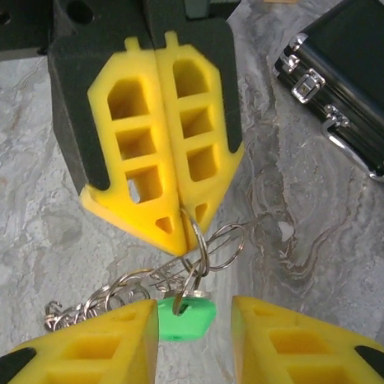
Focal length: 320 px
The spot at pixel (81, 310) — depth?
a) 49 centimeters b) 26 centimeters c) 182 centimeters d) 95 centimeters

b) 26 centimeters

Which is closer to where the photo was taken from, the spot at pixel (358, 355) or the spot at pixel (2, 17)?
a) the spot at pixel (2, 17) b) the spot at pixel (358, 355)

b) the spot at pixel (358, 355)

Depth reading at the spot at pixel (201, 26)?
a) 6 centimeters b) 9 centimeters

b) 9 centimeters

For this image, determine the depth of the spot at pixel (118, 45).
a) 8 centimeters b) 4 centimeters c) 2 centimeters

a) 8 centimeters

